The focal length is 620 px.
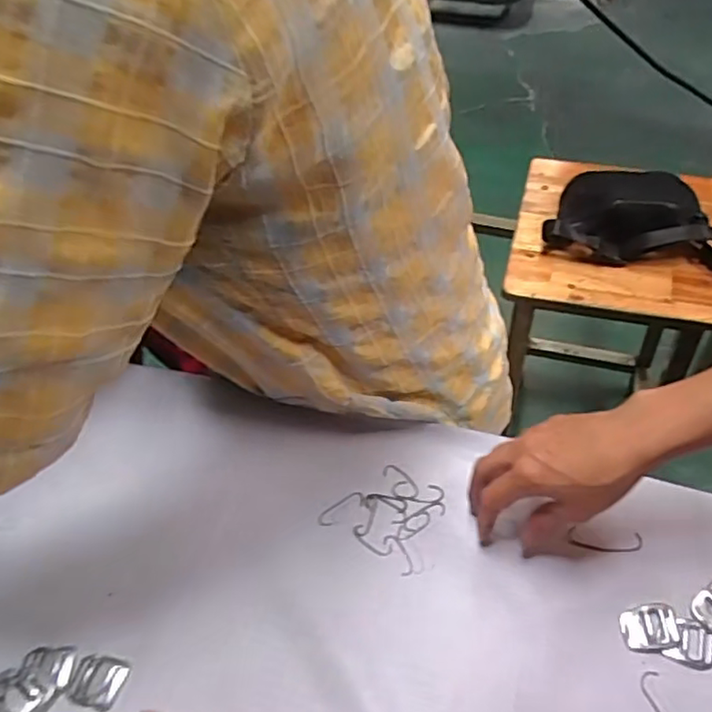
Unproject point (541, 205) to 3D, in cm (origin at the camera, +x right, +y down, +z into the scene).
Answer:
(28.4, -22.9, 91.2)

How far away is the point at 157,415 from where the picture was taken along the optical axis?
574mm

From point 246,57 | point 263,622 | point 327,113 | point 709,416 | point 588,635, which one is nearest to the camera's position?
point 246,57

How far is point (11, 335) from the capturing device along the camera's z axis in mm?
283

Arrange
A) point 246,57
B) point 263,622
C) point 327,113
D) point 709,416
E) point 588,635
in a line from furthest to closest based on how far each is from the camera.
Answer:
point 263,622, point 588,635, point 709,416, point 327,113, point 246,57

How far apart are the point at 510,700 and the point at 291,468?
9.40 inches

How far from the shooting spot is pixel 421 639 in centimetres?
43.0

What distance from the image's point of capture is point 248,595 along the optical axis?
0.475 metres

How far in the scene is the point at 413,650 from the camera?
1.402ft

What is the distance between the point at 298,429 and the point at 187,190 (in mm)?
289

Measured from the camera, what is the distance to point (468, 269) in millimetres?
480

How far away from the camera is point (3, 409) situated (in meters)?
0.316

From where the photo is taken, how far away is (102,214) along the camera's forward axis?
271mm

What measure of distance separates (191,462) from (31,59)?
37.1 cm

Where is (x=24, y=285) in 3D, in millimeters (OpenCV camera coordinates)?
(-128, -28, 271)

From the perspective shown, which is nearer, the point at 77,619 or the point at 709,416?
the point at 709,416

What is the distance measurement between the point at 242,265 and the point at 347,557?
0.779 ft

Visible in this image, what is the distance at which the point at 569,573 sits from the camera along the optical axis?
1.425 feet

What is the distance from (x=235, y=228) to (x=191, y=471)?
26.2cm

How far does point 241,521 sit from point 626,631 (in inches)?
11.79

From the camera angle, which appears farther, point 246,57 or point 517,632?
point 517,632

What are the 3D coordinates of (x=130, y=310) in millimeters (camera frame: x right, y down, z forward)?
(-105, -22, 319)

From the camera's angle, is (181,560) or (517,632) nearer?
(517,632)
